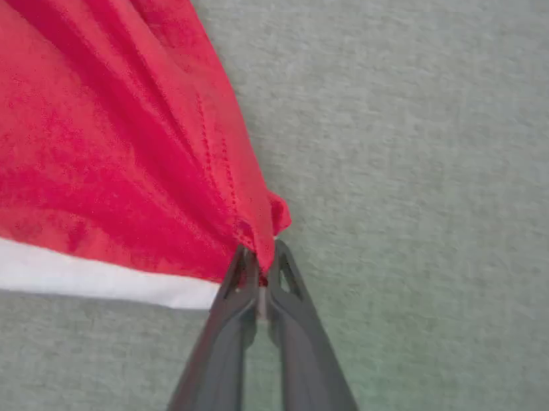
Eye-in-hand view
Compute the norm of the vector from the point at [140, 345] to the garment at [38, 102]. In cm, please. Digits only. 8.3
Where along the depth axis is the garment at [38, 102], counting from the camera in cm? Digits only. 9.9
Is the point at [140, 345] in excess of 20 cm from the lens? Write 1 for yes and 0 for no. 0
How much distance lies between the point at [249, 117] and the point at [50, 83], point to point in cm? Digits only. 6.4
please estimate depth for the point at [239, 40]
In cm, please. Digits only. 12.0
Estimate the camera's range to the point at [440, 369]. In cm, please. Digits only. 10.9
the camera and the point at [530, 260] less than 8 cm apart? Write 1 for yes and 0 for no. 0
